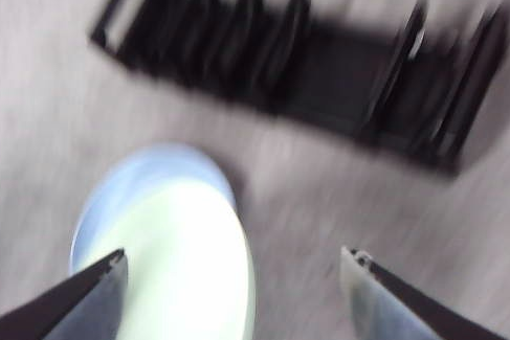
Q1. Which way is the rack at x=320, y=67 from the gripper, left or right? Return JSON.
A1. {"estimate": "right"}

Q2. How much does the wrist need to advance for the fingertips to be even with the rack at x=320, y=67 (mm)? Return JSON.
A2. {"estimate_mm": 368}

